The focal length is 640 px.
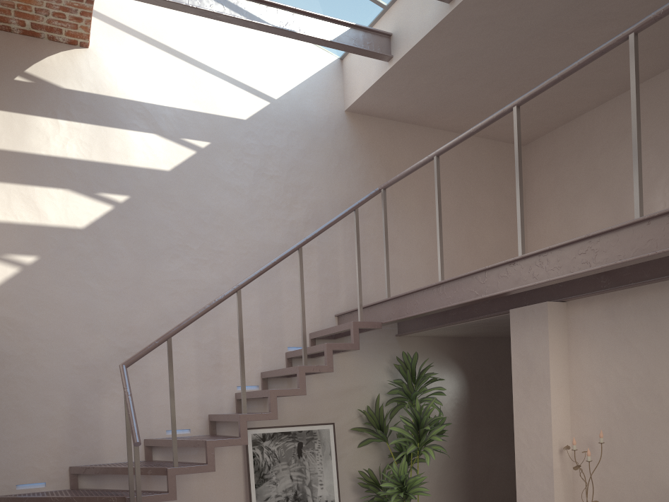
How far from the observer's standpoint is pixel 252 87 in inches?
258

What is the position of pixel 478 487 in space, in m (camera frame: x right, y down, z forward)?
(1.60, 2.56, 6.69)

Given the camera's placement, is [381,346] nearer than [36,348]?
No

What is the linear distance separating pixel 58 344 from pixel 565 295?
3967 mm

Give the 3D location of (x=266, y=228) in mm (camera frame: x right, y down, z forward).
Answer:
(-632, -189, 6277)

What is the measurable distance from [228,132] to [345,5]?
1497mm

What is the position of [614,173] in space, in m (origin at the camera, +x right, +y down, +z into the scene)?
(2.79, -0.75, 6.69)

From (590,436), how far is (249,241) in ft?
11.4

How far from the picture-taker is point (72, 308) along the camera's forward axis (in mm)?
5361

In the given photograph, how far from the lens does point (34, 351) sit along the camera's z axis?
5.15 m

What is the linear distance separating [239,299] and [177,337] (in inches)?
38.3

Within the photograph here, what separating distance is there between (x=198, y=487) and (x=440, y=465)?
2.62 m

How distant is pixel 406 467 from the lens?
554 cm

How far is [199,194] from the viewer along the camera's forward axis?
607 cm

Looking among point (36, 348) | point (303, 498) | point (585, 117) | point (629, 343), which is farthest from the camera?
point (585, 117)

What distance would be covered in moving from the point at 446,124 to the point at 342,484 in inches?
155

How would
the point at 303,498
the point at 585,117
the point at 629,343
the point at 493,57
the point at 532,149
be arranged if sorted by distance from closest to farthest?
the point at 629,343
the point at 303,498
the point at 493,57
the point at 585,117
the point at 532,149

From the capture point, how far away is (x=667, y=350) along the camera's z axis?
3832 millimetres

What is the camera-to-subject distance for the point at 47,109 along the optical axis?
5.68m

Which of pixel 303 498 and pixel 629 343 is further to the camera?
pixel 303 498

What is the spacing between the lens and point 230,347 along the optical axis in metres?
5.85

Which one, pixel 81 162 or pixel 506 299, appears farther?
pixel 81 162

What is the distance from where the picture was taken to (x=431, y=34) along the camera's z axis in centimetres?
567
